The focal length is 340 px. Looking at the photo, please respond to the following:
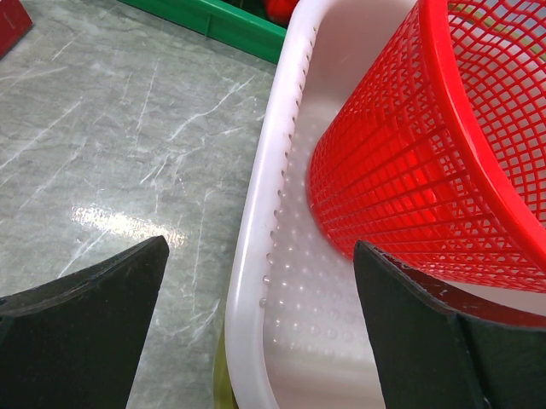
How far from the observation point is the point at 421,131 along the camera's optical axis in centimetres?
16.2

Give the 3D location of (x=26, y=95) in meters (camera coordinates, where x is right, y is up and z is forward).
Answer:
(-0.237, 0.108, 0.319)

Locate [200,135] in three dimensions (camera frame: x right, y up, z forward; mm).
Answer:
(-78, 78, 365)

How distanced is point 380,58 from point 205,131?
8.46 inches

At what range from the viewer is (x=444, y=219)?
6.84 inches

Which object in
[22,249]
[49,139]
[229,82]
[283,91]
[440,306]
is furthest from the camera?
[229,82]

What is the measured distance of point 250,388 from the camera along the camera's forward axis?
0.540ft

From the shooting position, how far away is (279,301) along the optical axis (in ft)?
1.062

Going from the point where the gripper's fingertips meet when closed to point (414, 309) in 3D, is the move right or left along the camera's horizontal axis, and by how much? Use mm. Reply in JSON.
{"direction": "right", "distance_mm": 43}

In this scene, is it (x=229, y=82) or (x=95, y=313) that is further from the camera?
(x=229, y=82)

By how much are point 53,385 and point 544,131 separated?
1.267ft

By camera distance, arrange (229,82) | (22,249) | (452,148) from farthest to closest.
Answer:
(229,82), (22,249), (452,148)

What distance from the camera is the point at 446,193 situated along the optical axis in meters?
0.162

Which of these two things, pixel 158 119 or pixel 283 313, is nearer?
pixel 283 313

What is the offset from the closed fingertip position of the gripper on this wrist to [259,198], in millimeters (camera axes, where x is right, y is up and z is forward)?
(0, 22, 29)

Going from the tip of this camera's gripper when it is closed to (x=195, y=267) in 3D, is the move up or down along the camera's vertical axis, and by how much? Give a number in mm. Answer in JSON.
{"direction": "down", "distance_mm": 43}

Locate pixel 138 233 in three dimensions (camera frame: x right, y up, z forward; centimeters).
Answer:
(-12.9, -2.6, 32.4)

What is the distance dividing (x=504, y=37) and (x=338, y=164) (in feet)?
0.589

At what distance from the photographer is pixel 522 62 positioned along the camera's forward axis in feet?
0.941

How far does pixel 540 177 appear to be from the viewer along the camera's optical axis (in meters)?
0.299

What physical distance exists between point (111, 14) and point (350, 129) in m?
0.307

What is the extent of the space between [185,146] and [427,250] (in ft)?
0.849

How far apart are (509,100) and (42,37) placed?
0.461 meters

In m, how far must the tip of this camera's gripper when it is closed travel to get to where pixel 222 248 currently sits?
0.203

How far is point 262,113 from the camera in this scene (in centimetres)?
39.4

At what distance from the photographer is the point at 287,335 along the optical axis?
12.52 inches

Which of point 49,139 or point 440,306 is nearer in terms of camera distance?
point 440,306
